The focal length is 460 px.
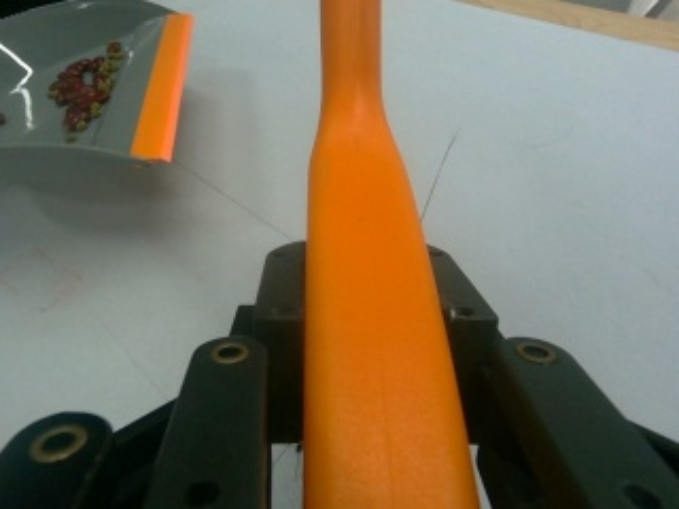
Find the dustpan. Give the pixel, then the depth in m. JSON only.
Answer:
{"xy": [24, 96], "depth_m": 0.279}

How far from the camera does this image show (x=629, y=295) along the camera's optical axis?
0.657ft

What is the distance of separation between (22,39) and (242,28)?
18.0 centimetres

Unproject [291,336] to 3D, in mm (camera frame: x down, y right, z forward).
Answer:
(14, -8, 78)

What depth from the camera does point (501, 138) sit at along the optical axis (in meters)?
0.28

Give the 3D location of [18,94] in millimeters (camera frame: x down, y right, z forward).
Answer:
(-102, -204, 279)

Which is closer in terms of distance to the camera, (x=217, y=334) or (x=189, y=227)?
(x=217, y=334)

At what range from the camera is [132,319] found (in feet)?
0.67

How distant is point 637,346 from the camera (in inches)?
7.26

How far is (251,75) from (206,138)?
0.272 feet

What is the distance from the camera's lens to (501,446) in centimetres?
7.1

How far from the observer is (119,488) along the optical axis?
5.9 centimetres

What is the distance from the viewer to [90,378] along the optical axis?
0.18 m

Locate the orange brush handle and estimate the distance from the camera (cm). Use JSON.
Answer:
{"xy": [378, 319], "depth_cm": 7.6}

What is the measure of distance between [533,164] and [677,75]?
14.5 centimetres

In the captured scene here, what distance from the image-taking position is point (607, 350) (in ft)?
0.60

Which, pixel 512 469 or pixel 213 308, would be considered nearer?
pixel 512 469

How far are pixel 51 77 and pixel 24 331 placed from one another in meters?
0.18

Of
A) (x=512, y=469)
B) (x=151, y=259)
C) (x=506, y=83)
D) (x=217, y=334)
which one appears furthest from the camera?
(x=506, y=83)
